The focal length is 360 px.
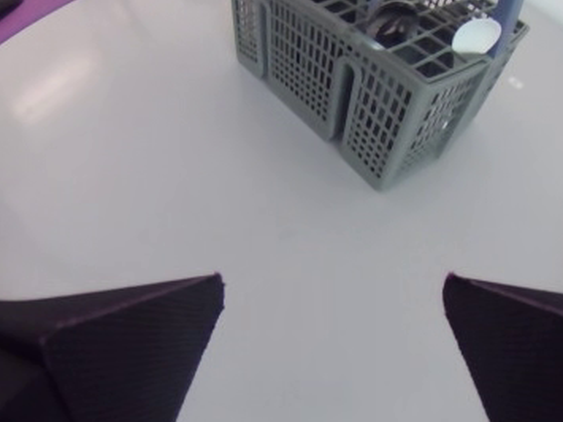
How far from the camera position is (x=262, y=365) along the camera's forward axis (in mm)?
218

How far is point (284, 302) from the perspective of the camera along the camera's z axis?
0.777 ft

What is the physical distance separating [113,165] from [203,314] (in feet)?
0.807

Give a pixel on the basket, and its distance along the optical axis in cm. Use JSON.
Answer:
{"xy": [376, 59], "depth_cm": 18.6}

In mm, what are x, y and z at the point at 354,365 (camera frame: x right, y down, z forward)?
(44, 101, 215)

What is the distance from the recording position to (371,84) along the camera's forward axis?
0.678ft

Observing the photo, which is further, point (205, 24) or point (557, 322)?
point (205, 24)

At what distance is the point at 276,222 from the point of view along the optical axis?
26.5cm

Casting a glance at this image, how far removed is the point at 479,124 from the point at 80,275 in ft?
1.248

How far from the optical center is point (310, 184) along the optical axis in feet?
0.915

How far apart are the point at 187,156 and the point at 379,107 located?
163mm

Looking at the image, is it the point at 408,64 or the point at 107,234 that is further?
the point at 107,234

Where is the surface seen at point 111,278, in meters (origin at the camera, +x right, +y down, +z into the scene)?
(-0.128, 0.051, 0.246)

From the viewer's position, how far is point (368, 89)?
8.38 inches

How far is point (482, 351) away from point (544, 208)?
0.269 meters

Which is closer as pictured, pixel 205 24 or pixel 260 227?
pixel 260 227

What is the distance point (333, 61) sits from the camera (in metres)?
0.225

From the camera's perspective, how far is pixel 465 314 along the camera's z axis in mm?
82
